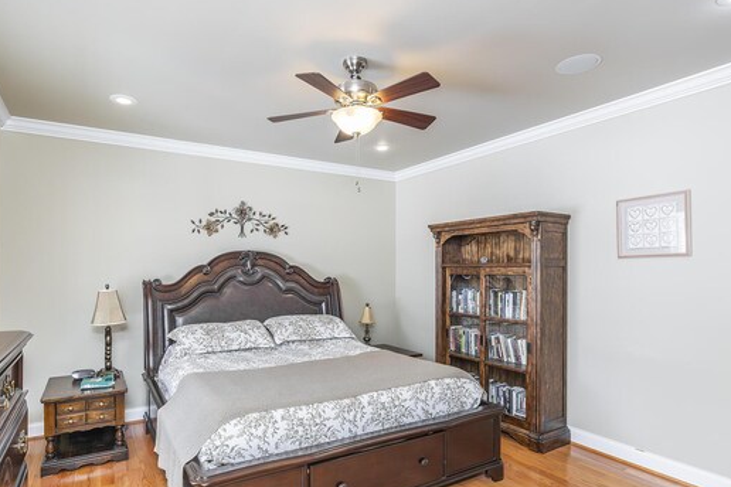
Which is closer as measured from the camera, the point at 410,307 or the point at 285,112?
the point at 285,112

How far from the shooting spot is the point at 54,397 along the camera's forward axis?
2.90 m

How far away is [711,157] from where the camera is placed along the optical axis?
9.92ft

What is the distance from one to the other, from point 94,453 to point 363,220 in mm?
3526

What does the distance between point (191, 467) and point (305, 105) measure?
2486 millimetres

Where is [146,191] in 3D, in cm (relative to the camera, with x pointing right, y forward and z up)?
(-203, 403, 48)

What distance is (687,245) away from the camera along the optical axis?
3.09 m

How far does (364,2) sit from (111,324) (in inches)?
117

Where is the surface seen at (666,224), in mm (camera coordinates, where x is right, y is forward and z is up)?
(2034, 3212, 123)

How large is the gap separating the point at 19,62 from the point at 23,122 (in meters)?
1.18

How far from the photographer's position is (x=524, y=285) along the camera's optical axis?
12.9 ft

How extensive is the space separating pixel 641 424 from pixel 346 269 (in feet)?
10.1

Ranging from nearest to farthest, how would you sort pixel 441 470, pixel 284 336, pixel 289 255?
pixel 441 470 < pixel 284 336 < pixel 289 255

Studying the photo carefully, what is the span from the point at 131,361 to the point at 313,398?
2343 millimetres

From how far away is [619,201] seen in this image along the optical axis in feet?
11.4

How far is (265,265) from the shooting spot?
4439 millimetres

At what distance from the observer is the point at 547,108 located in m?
3.55

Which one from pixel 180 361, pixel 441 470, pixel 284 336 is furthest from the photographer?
pixel 284 336

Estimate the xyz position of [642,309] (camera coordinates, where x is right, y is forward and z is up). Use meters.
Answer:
(1.96, 3.33, -0.48)

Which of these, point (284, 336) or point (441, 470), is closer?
point (441, 470)

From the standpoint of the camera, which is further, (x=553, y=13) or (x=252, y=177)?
(x=252, y=177)

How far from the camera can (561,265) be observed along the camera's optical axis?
3.75 m

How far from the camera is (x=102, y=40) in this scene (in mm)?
2367
